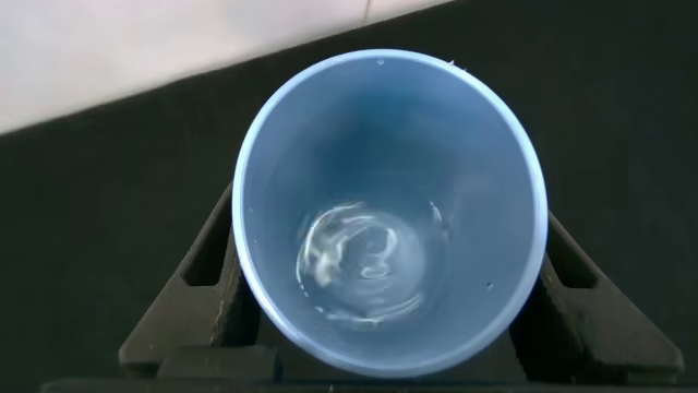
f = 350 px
The point at [381, 268] sits 11.8cm from the camera.
Measured from the camera, the point at [576, 51] is 36.3cm away.
The depth of the point at [632, 281] is 27.4cm.
The range from the camera to the point at [408, 247] is 12.0cm.
The scene depth at the point at [665, 25] is 39.2cm.
